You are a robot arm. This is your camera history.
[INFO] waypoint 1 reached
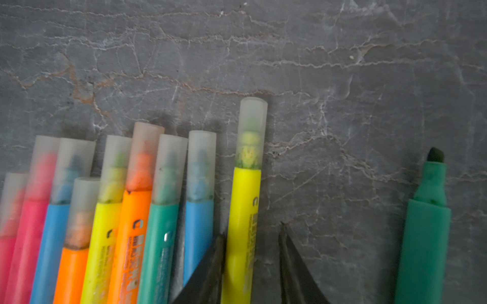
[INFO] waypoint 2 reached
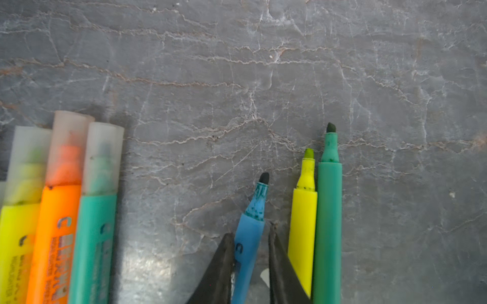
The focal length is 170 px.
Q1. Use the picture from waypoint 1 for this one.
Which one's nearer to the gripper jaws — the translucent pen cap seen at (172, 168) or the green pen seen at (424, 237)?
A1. closer: the translucent pen cap

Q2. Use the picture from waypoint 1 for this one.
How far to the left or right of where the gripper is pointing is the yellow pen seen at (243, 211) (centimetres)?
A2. 0.2 cm left, roughly.

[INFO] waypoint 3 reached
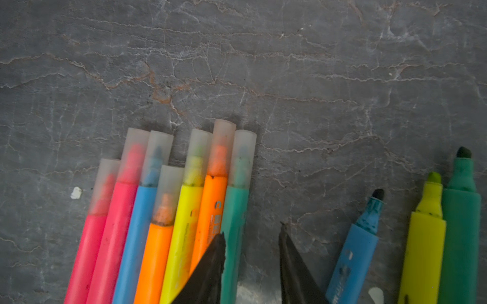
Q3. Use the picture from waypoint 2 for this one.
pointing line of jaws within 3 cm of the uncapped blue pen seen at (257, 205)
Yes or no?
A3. Yes.

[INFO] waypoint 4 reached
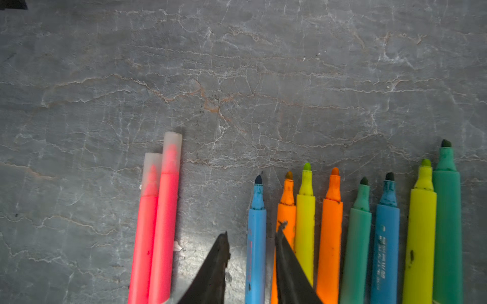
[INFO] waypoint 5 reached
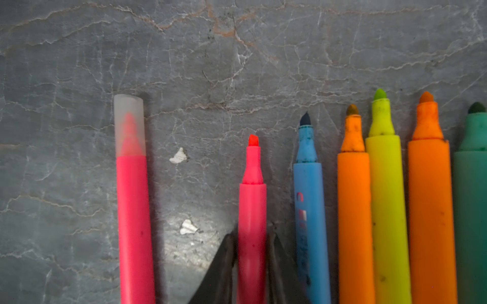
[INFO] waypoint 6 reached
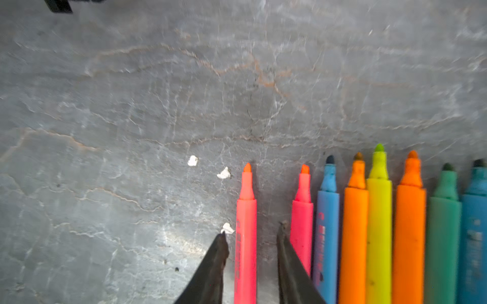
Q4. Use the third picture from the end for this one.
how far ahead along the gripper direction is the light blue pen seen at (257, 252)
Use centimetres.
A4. Close to 2.4 cm.

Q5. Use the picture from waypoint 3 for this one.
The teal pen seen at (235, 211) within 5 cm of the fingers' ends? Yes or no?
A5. Yes.

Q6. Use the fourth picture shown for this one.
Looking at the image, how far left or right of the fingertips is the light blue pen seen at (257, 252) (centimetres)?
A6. I'd say 0.7 cm right.

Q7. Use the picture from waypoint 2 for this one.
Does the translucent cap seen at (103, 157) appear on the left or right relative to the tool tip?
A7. Pretty sure it's left.

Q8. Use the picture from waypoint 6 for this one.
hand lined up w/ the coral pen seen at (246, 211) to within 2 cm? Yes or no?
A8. Yes.

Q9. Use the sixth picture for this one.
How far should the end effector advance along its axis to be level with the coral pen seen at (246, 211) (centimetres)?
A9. I'd say 2.9 cm.

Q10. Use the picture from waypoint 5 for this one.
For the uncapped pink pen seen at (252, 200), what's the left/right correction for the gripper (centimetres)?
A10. About 0.3 cm right, I think.

